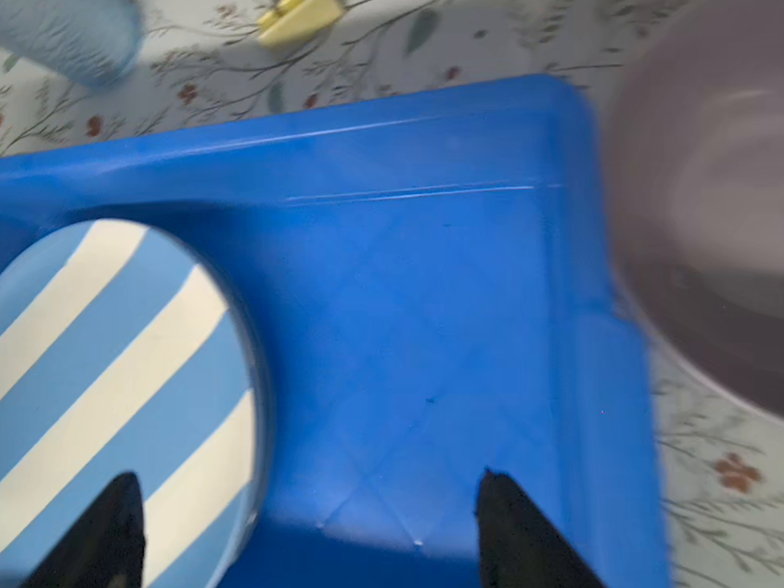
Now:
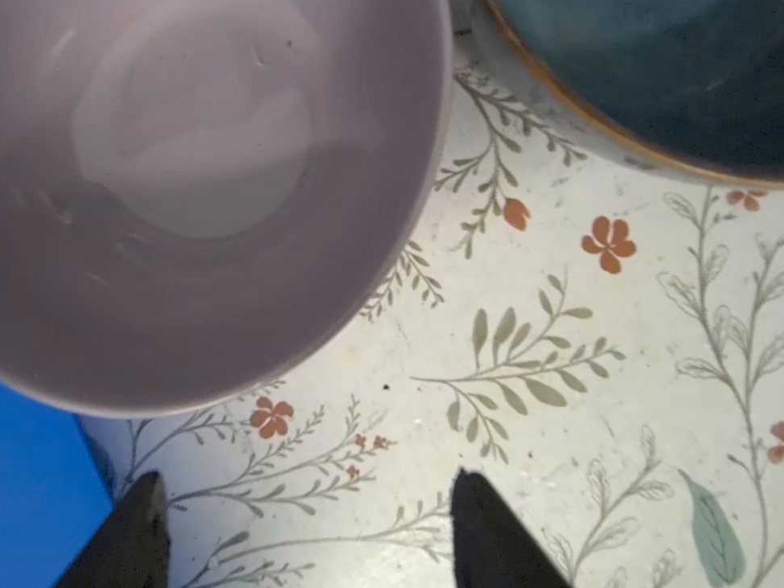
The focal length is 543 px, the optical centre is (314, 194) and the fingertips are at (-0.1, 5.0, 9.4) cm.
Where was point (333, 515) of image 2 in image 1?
[768, 585]
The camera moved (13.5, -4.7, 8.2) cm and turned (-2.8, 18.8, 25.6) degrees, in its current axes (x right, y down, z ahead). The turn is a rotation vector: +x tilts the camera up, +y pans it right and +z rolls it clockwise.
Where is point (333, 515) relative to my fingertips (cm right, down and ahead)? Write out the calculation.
Match in image 1: (768, 585)
Lens distortion: small
Without the rotation = (768, 585) rotated by (2.8, -18.8, -25.6) degrees = (605, 327)
Shift in x = 605 - 333 = 272 px
Pixels from centre = 605 - 314 = 291 px
Depth = (focal length * move right - pixels from centre * move ahead) / shift = (543 * 13.5 - 291 * 8.2) / 272 = (7330.5 - 2386.2) / 272 = 4944.3 / 272 = 18.2 cm
Right of the camera ~ 0.7 cm
Down from the camera ~ 10.1 cm
Offset = (right, down, depth) - fingertips = (0.7, 10.1, 18.2) - (-0.1, 5.0, 9.4) = (0.8, 5.1, 8.8) cm
Between the fingers? no
